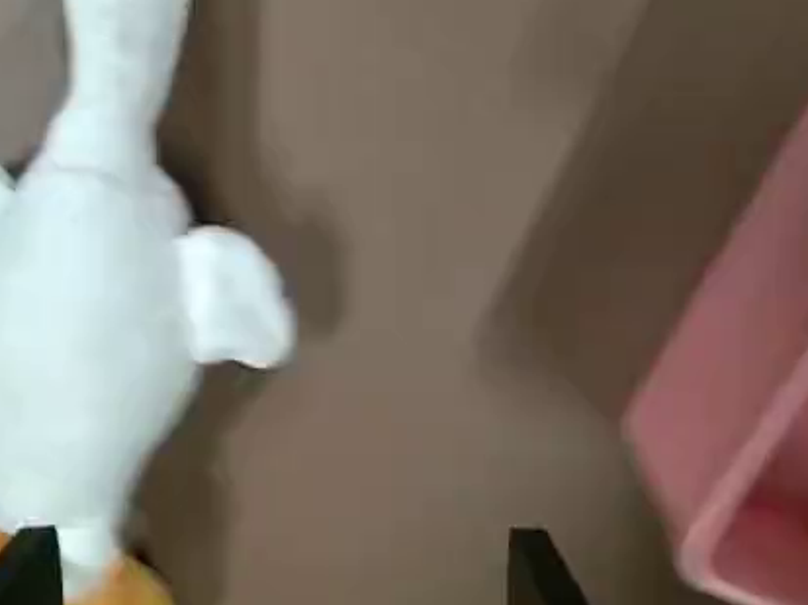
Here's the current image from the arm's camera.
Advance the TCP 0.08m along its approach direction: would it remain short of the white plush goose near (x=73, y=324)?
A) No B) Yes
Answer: B
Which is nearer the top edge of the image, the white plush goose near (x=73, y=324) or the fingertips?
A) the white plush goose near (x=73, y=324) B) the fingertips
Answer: A
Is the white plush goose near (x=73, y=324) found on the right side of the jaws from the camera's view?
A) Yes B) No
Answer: B
